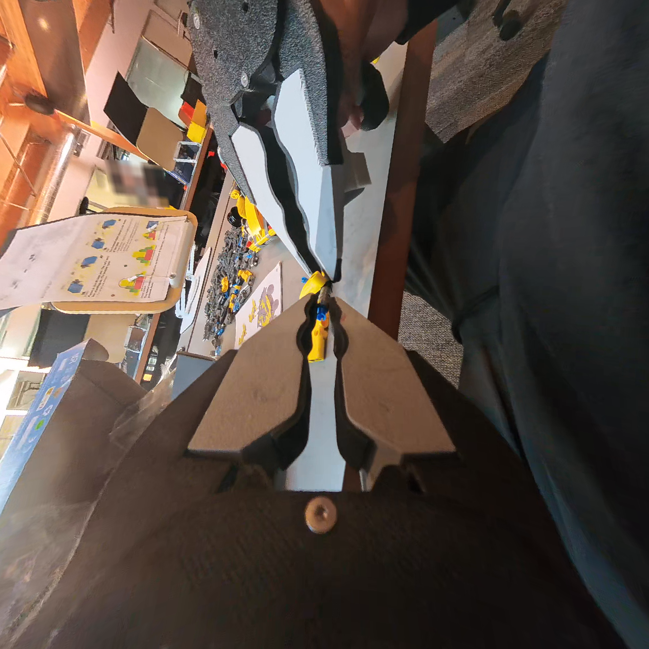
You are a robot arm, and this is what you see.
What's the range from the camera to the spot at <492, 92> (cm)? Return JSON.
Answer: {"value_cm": 95.6}
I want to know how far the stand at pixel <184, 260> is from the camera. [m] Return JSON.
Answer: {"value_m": 0.633}
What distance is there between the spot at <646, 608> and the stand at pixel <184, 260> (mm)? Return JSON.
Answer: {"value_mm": 738}
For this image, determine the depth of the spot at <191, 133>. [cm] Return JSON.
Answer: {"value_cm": 213.2}
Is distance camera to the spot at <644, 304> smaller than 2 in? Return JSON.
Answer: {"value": false}
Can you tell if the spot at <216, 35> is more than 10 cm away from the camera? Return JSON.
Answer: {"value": true}
